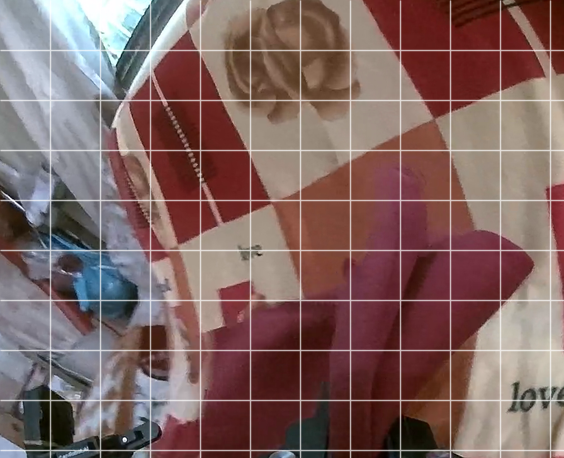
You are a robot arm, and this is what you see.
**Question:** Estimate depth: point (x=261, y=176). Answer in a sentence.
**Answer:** Point (x=261, y=176) is at a depth of 481 mm.

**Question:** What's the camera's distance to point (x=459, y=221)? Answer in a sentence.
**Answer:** From the viewpoint of this photo, point (x=459, y=221) is 311 mm away.

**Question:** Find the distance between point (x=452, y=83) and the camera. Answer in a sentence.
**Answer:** In this image, the depth of point (x=452, y=83) is roughly 288 mm.

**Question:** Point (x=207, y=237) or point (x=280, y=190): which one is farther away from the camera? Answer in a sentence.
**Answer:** Between point (x=207, y=237) and point (x=280, y=190), the greater distance from the camera belongs to point (x=207, y=237).

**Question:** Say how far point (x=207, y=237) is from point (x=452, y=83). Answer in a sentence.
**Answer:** The vector from point (x=207, y=237) to point (x=452, y=83) has a length of 450 mm.

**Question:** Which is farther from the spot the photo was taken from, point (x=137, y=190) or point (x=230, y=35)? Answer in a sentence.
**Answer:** Comparing point (x=137, y=190) with point (x=230, y=35), the object at greater depth is point (x=137, y=190).

